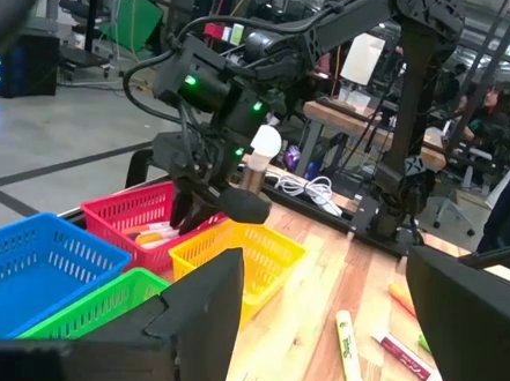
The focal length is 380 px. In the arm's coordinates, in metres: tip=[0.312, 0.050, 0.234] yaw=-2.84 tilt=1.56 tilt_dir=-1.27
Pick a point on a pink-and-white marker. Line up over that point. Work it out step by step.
Pink-and-white marker: at (393, 349)
Spot straight below the gripper: below the image
Error right in the image ~ 0.180 m
Error up in the image ~ 0.262 m
Image right, in the arm's axes = (cos(yaw), sin(yaw)) = (cos(-2.84), sin(-2.84)) = (-0.955, -0.297)
Image up, in the arm's axes = (-sin(yaw), cos(yaw)) = (0.297, -0.955)
Move = error right * image right + error up * image up = 0.180 * (-0.955, -0.297) + 0.262 * (0.297, -0.955) = (-0.094, -0.304) m
New position = tip + move = (0.312, 0.050) + (-0.094, -0.304) = (0.218, -0.254) m
Distance to move = sqrt((-0.094)**2 + (-0.304)**2) = 0.318 m
Lined up to begin with (within 0.02 m)? 0.318 >= 0.02, so no
